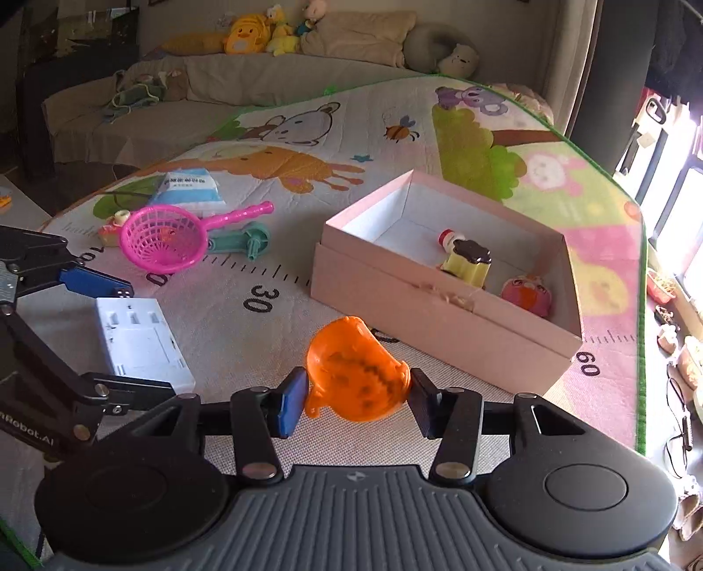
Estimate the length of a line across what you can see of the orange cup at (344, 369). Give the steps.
True span ≈ 4.1 cm
Endpoints: (305, 369), (409, 369)
Apparent span = 409 - 305 = 104 px
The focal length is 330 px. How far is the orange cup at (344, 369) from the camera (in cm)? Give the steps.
Distance from the camera = focal length · true span / apparent span = 330 · 4.1 / 104 = 13.0 cm
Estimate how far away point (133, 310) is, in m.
0.173
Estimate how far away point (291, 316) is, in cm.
24.7
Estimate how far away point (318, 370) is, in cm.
12.9
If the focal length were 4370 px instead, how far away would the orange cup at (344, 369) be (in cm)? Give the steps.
Distance from the camera = focal length · true span / apparent span = 4370 · 4.1 / 104 = 172.3 cm
